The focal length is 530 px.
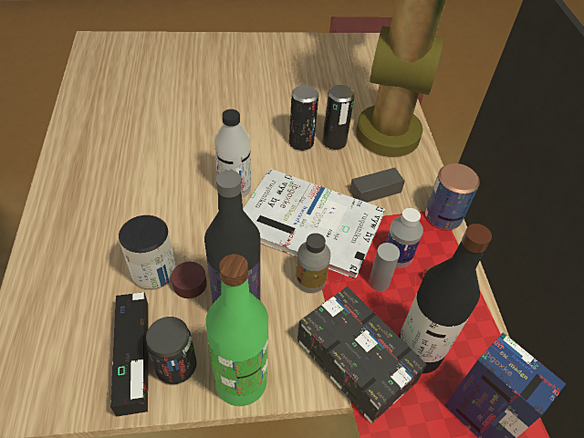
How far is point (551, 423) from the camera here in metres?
1.351

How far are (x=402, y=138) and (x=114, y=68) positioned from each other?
27.27 inches

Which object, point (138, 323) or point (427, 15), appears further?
point (427, 15)

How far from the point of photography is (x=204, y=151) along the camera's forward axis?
110.3 centimetres

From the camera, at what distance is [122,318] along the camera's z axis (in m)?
0.811

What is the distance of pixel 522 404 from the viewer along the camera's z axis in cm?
63.4

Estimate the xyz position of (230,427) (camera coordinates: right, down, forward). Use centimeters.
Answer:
(-19.0, 64.6, 165.7)

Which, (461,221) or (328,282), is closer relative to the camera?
(328,282)

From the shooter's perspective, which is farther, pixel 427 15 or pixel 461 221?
pixel 461 221

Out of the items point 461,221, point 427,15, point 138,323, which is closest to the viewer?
point 138,323

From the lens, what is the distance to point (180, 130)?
114.1 cm

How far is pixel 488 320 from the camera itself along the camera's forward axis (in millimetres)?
875

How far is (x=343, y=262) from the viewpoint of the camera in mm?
919

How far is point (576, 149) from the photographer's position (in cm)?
120.4

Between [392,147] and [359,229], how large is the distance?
22.9 cm

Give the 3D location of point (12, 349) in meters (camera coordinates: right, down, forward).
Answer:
(-0.418, 0.194, 0.814)

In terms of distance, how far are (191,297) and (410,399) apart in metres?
0.380

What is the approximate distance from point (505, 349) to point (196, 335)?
456 mm

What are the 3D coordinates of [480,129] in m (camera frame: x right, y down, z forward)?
(0.607, -0.289, 1.688)

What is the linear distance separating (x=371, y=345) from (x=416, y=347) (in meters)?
0.064

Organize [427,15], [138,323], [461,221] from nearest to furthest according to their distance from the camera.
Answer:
[138,323]
[427,15]
[461,221]

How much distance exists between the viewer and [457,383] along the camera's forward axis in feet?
2.633

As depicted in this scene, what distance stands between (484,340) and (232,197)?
1.602 feet
